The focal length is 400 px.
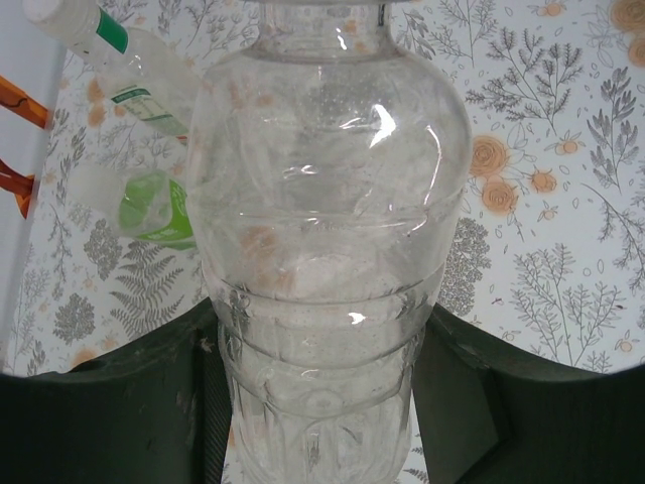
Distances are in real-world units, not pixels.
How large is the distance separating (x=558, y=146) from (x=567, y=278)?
11.7 cm

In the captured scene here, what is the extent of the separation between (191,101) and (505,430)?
0.401 meters

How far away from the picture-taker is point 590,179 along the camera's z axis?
33.5 cm

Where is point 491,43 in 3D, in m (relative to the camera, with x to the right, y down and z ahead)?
(0.169, -0.194, 0.382)

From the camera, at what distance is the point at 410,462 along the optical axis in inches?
13.19

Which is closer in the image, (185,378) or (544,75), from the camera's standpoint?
(185,378)

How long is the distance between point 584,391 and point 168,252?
0.450 m

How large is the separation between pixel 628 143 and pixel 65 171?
626mm

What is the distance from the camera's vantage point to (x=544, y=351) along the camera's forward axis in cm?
32.2

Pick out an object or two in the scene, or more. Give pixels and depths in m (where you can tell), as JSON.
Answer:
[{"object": "clear ribbed bottle", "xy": [324, 201]}, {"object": "shorter green-tinted bottle", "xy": [151, 208], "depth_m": 0.326}, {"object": "white cap", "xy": [46, 11]}]

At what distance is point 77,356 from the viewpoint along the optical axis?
457 millimetres

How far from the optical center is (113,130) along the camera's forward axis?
50.5cm

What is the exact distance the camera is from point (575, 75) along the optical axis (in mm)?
354

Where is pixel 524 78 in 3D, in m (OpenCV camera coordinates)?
(0.193, -0.154, 0.367)

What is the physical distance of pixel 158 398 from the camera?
0.076 m

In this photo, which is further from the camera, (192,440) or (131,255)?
(131,255)

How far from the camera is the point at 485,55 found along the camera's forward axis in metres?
0.382

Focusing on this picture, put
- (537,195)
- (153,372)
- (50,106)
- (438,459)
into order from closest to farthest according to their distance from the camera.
(153,372), (438,459), (537,195), (50,106)
